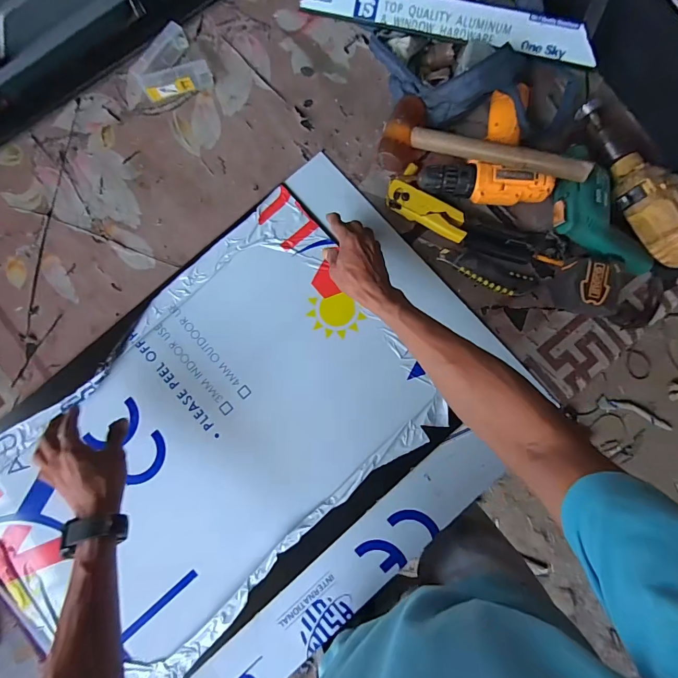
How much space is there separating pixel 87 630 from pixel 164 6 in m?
0.852

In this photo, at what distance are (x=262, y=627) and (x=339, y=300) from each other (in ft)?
1.573

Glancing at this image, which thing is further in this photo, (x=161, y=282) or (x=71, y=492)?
(x=161, y=282)

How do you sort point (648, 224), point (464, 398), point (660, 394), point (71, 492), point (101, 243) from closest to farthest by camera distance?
point (464, 398), point (71, 492), point (648, 224), point (101, 243), point (660, 394)

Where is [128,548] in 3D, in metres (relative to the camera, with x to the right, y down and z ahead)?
(-0.299, 0.298, 0.530)

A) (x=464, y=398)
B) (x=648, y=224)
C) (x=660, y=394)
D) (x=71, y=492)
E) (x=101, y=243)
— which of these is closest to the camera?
(x=464, y=398)

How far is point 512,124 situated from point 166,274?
0.558 m

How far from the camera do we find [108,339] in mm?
553

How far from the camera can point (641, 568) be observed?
0.198m

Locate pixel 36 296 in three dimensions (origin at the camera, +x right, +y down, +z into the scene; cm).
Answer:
(-46.2, -6.5, 57.0)

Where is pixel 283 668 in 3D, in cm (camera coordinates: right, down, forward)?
(-7.7, 45.9, 52.0)

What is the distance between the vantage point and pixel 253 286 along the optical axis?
1.844 ft

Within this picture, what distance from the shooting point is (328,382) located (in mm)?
565

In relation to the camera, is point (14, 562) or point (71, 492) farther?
point (14, 562)

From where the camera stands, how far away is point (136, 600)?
528 millimetres

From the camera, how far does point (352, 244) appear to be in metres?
0.472

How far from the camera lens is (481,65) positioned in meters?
0.461

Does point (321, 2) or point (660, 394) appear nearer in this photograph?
point (321, 2)

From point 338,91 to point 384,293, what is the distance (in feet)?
1.232

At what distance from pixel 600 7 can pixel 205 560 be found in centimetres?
91.4

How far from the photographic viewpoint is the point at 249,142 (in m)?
0.588

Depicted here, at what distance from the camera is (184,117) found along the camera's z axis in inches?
23.31

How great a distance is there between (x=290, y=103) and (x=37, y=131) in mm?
402
